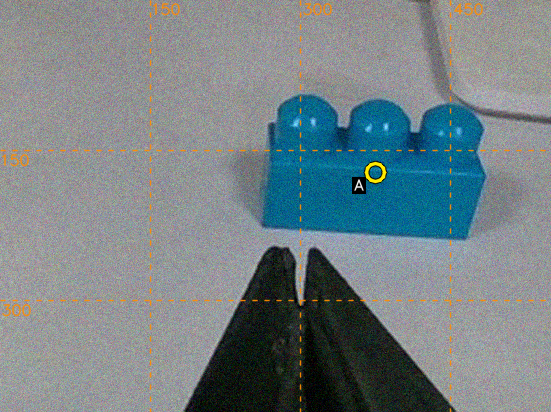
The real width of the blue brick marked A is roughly 63 mm.
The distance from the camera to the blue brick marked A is 350 mm.
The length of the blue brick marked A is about 96 mm.
